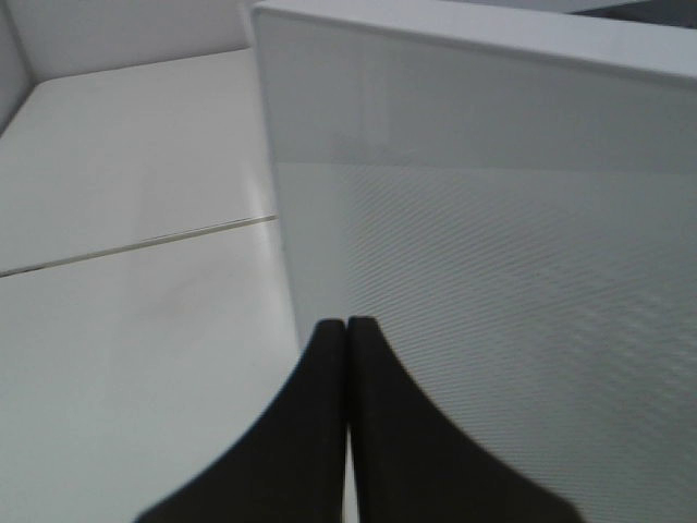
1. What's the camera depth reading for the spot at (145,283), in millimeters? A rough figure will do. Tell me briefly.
It's roughly 484 mm from the lens.
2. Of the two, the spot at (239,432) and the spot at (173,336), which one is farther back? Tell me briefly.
The spot at (173,336) is the farther one.
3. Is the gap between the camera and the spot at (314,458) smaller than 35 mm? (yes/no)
no
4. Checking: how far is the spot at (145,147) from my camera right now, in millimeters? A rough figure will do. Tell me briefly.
It's about 720 mm away.
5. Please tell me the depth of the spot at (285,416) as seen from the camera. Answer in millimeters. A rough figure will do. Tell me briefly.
80 mm or so.
